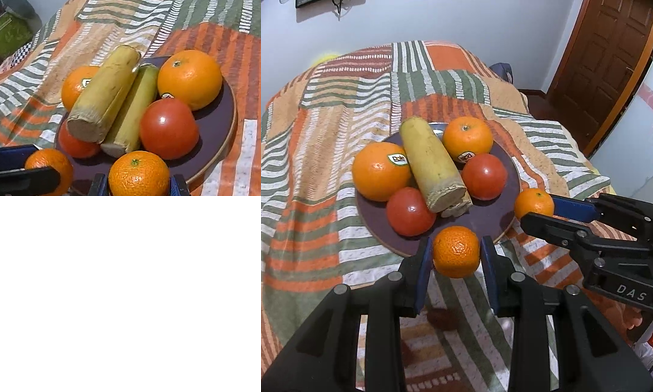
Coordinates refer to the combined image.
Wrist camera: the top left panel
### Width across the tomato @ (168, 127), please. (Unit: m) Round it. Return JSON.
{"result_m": 0.05}

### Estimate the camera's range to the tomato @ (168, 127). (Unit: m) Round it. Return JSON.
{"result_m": 0.17}

